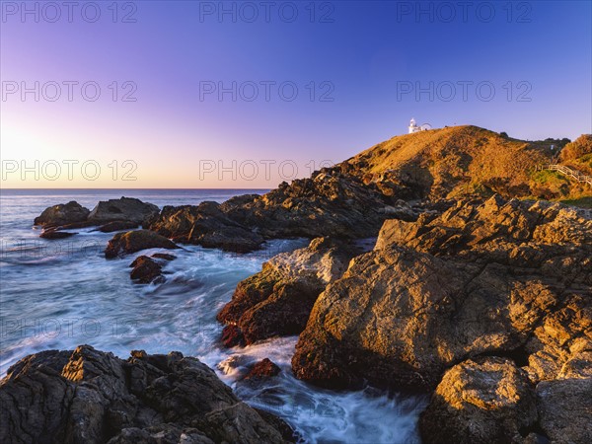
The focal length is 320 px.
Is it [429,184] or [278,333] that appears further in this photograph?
[429,184]

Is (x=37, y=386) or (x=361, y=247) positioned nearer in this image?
(x=37, y=386)

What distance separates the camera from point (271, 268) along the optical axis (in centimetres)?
1636

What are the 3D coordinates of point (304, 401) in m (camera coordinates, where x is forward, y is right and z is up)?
(9.77, 0.26, -5.53)

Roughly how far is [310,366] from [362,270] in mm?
3821

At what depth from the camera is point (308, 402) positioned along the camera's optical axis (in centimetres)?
973

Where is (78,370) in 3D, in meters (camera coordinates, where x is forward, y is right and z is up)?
(6.66, -4.57, -3.12)

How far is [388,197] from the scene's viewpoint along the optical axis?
55.6 metres

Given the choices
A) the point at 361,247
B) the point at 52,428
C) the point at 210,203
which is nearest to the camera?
the point at 52,428

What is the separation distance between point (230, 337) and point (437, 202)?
43002 mm

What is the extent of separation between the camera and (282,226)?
1588 inches

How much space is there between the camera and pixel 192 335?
15164 mm

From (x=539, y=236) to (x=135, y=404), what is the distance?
47.4ft

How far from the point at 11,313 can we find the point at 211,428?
65.3ft

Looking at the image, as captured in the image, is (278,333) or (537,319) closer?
(537,319)

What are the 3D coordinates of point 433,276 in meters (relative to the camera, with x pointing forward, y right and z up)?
(10.83, 4.71, -1.87)

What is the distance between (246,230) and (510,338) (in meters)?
30.5

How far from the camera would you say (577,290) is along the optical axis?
32.4 ft

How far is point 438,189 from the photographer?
61.8 meters

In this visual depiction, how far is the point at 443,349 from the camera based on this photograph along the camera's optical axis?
31.0 feet

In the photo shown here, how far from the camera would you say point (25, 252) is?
33.5 metres

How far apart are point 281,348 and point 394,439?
5.25 m

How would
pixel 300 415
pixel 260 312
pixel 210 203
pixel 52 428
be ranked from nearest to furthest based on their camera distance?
pixel 52 428, pixel 300 415, pixel 260 312, pixel 210 203
